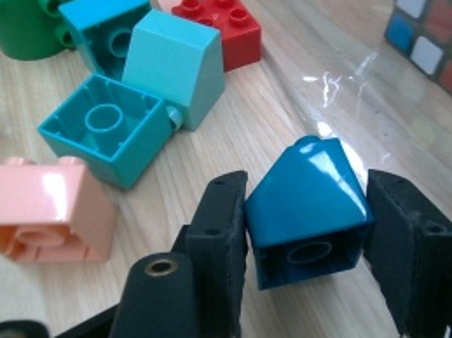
**What would you say the width of the dark blue roof-shaped brick at pixel (308, 204) is (centimetres)?**
2.7 cm

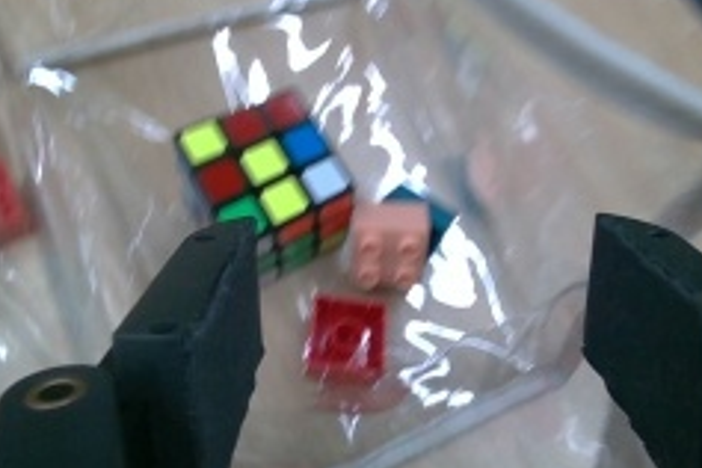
**What would you say the width of the red brick at pixel (345, 339) is (centimetres)?**
3.2 cm

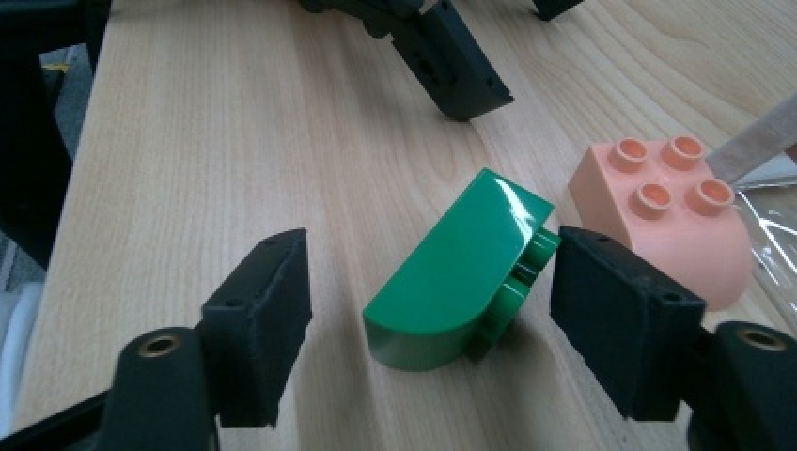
**What would you say the width of the green brick at pixel (461, 273) is (centimetres)?**
2.6 cm

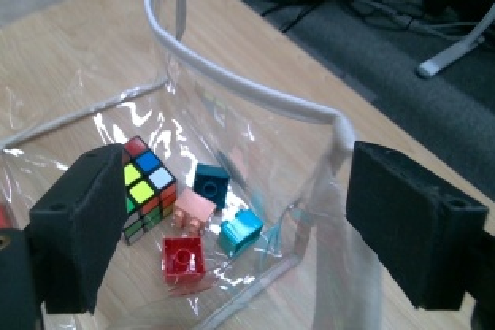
**What would you say the width of the light blue brick at pixel (240, 230) is (centimetres)?**
2.6 cm

